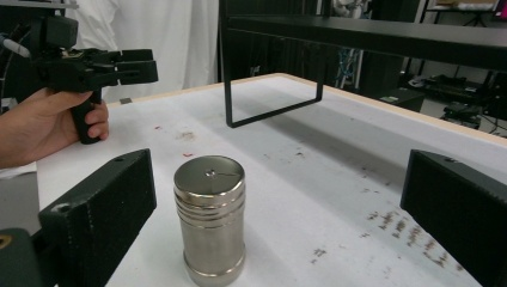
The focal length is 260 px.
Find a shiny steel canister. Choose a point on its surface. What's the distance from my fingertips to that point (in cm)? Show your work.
Where the fingertips would meet: at (273, 157), depth ≈ 11.2 cm
Shiny steel canister: at (209, 176), depth ≈ 14.6 cm
Forward = object depth - fingertip depth = 14.6 - 11.2 = 3.4 cm
Right of the fingertips ≈ -3.3 cm
Down from the fingertips ≈ 1.2 cm
Straight-line distance = √(forward² + right² + down²) = √(3.4² + (-3.3)² + 1.2²) = 4.9 cm
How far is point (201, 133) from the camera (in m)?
0.369
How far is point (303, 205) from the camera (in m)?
0.242
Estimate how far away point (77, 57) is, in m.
0.280
